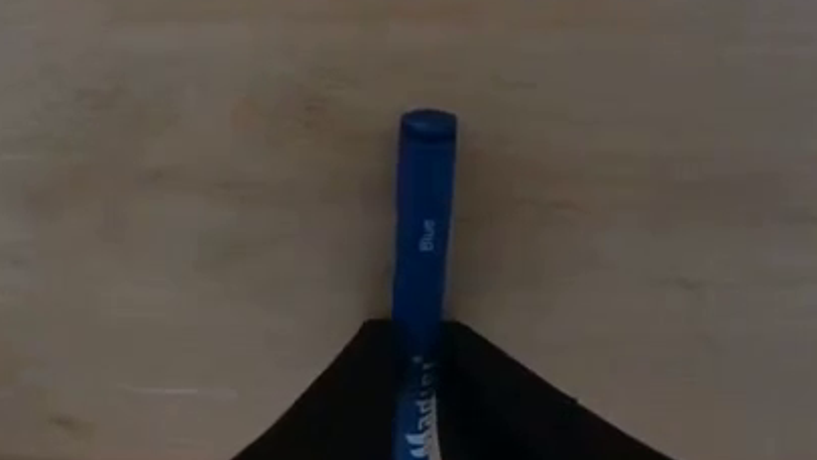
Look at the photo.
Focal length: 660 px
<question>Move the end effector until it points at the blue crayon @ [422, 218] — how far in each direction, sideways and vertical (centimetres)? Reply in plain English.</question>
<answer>The move is 0 centimetres left and 3 centimetres up.</answer>
